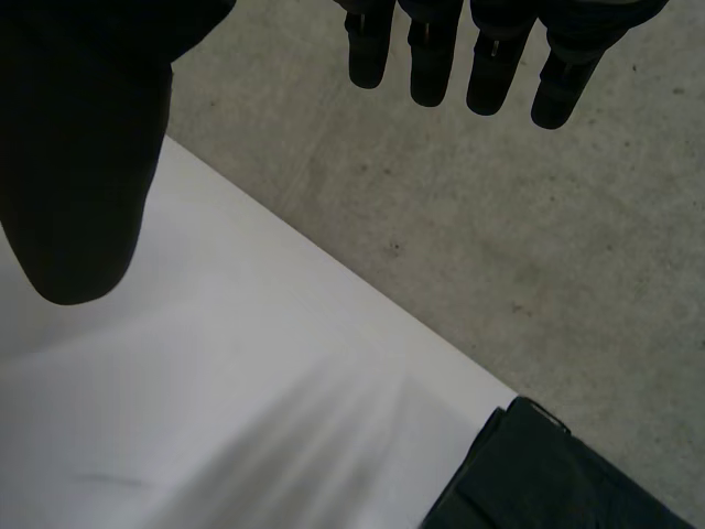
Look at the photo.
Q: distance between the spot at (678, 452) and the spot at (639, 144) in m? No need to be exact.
Approx. 0.42 m

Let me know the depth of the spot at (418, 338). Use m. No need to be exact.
Approx. 0.63 m

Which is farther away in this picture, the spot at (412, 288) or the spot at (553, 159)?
The spot at (412, 288)

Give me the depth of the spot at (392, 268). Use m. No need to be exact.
Approx. 0.70 m

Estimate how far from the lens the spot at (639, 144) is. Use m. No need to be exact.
Approx. 0.55 m

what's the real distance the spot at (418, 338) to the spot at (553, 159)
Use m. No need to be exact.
Approx. 0.31 m

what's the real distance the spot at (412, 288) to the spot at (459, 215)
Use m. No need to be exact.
Approx. 0.14 m

